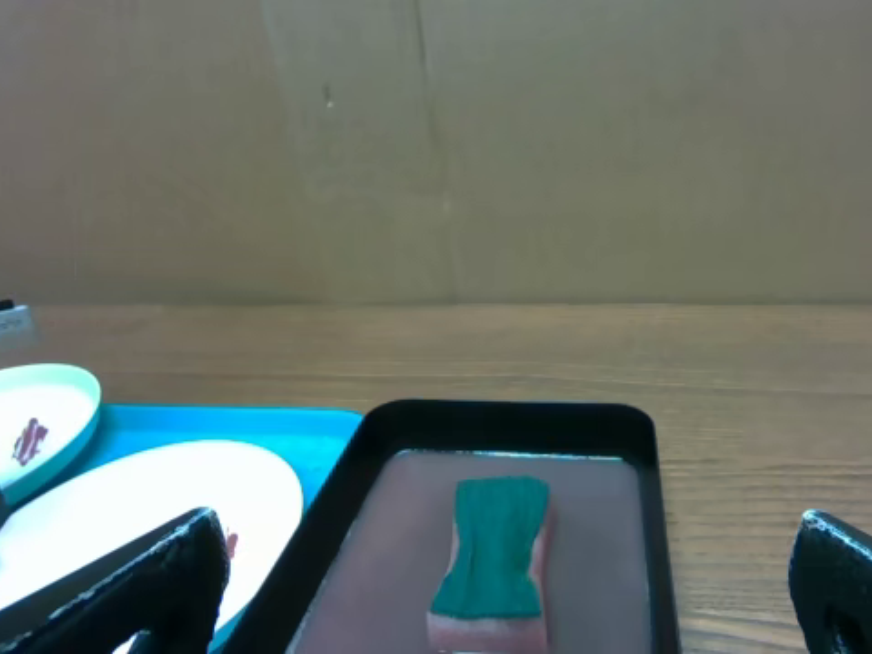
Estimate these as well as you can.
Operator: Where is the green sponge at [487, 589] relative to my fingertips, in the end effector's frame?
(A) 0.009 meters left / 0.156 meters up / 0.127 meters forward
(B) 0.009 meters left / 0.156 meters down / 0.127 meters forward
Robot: (B)
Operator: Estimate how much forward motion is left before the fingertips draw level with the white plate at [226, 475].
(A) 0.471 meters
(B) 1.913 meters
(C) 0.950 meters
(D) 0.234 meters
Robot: (D)
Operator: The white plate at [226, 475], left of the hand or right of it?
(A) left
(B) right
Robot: (A)
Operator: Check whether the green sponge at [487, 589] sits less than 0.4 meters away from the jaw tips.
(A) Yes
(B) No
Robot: (A)
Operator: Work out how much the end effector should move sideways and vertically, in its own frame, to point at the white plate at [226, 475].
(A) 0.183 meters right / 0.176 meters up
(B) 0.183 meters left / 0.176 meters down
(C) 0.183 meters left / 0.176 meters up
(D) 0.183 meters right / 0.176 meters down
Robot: (B)
